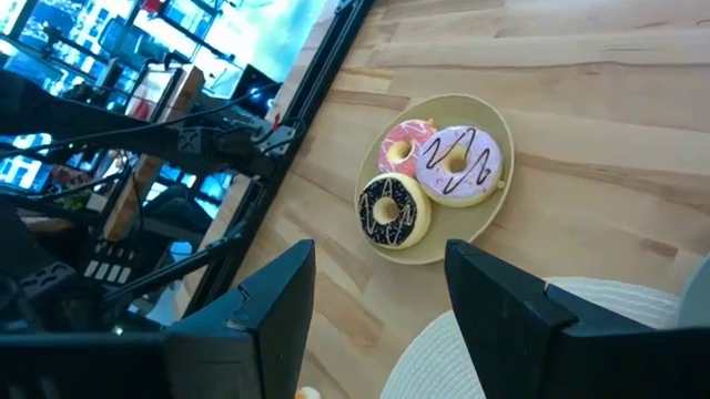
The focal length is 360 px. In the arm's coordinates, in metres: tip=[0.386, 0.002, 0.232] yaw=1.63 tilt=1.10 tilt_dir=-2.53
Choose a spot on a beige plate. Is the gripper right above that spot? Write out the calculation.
Beige plate: at (494, 132)
Where the gripper would land: (610, 335)
Gap right in the picture ≈ -0.039 m
Gap up in the picture ≈ 0.191 m
Picture right, in the arm's axes = (cos(yaw), sin(yaw)) = (cos(1.63), sin(1.63)) = (-0.059, 0.998)
Picture up, in the arm's axes = (-sin(yaw), cos(yaw)) = (-0.998, -0.059)
Move = gap right × picture right + gap up × picture up = -0.039 × (-0.059, 0.998) + 0.191 × (-0.998, -0.059) = (-0.188, -0.050) m
New position = tip + move = (0.386, 0.002) + (-0.188, -0.050) = (0.198, -0.048) m
Length of the move = √((-0.188)² + (-0.050)²) = 0.195 m
Lined up (within 0.02 m)? 0.195 ≥ 0.02, so no
